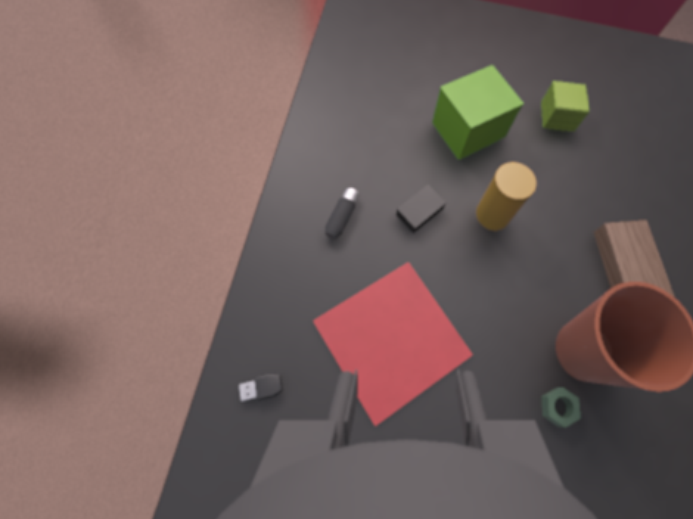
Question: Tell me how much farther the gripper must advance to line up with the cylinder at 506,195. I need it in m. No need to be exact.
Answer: Roughly 0.21 m.

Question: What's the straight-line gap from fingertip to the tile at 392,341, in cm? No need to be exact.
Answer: Roughly 21 cm.

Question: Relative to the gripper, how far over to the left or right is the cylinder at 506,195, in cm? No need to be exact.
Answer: Right by 8 cm.

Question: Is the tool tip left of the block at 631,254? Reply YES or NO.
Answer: YES.

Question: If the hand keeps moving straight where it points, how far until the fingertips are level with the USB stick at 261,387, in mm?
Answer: Roughly 157 mm.

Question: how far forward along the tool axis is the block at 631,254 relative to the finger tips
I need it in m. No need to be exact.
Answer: Roughly 0.24 m.

